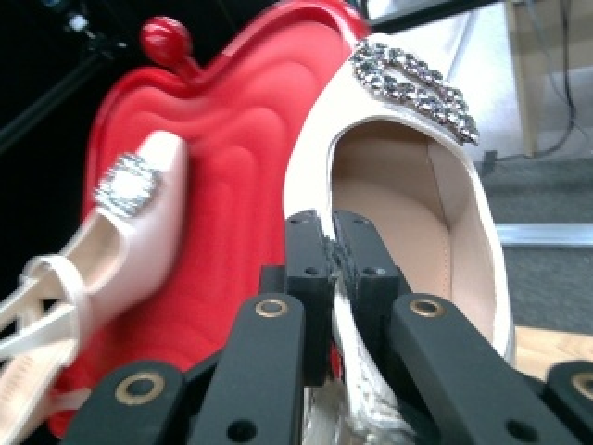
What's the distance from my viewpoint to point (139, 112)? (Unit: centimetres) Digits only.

35.0

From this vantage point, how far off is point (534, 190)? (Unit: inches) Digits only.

54.7

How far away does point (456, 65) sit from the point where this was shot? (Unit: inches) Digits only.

84.0

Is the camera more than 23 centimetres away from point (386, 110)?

no

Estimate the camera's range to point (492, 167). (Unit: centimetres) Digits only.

155.0

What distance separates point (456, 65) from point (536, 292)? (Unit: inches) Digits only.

56.0

